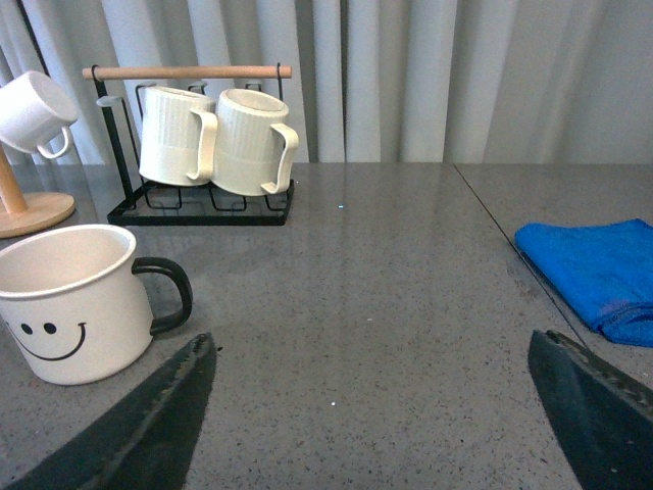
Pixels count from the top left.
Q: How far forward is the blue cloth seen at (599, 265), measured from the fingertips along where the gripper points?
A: Close to 253 millimetres.
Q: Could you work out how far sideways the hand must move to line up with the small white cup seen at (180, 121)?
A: For the small white cup seen at (180, 121): 167 millimetres to the left.
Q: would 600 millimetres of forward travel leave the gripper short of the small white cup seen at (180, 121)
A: nope
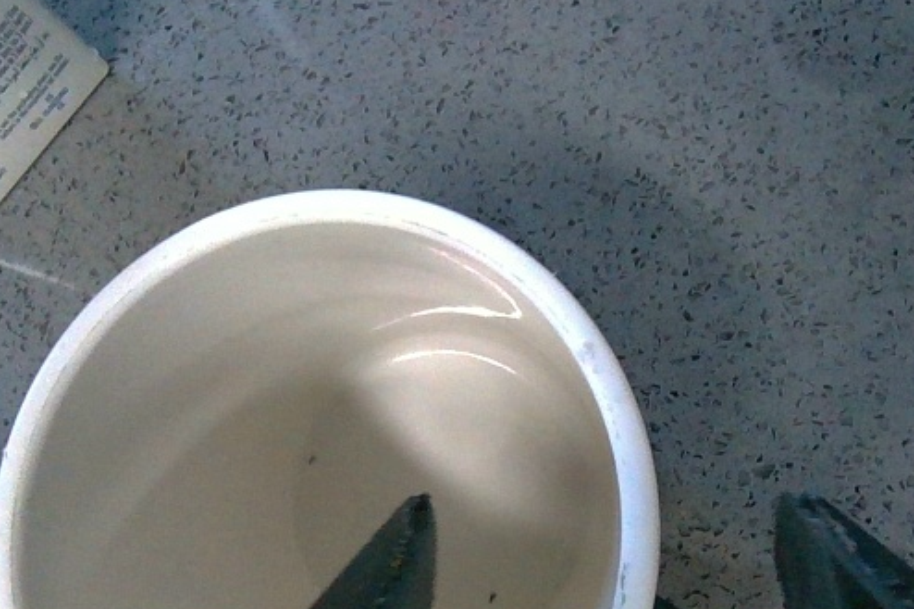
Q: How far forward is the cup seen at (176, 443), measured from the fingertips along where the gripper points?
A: Close to 32 millimetres.
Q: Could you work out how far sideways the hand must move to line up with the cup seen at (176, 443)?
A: For the cup seen at (176, 443): 71 millimetres to the left.
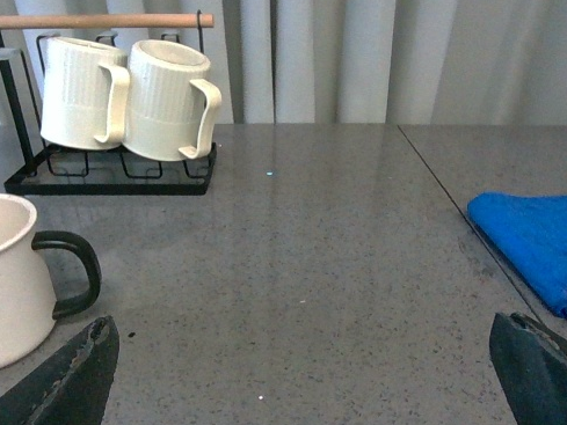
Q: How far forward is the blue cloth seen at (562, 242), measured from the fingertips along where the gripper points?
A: Close to 248 millimetres.
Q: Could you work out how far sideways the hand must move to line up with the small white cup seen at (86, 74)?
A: For the small white cup seen at (86, 74): 166 millimetres to the left.
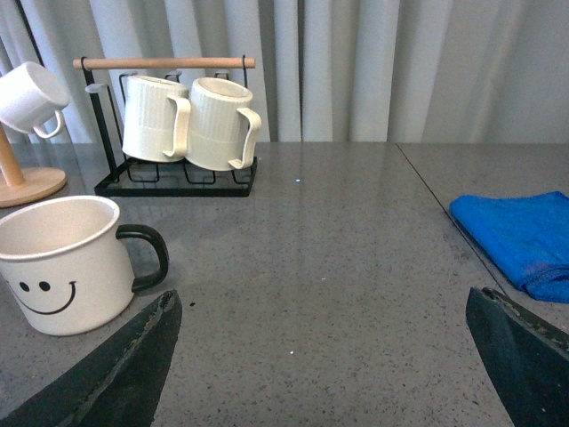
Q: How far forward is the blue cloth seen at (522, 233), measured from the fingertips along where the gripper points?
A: Close to 249 millimetres.
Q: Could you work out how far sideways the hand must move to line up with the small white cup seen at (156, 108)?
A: For the small white cup seen at (156, 108): 167 millimetres to the left.
